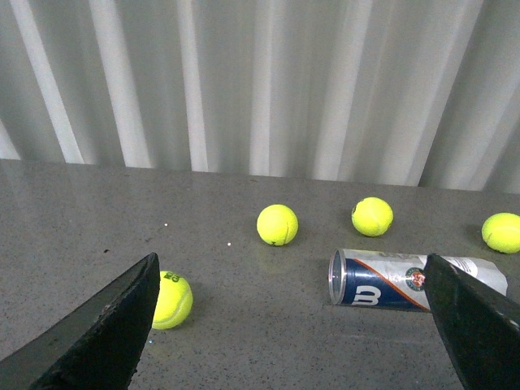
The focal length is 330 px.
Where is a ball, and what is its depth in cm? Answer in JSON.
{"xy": [500, 227], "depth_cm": 53.2}
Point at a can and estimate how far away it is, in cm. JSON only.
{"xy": [366, 278], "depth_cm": 38.7}
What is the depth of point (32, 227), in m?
0.54
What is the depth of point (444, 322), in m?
0.09
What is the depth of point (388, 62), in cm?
61.9
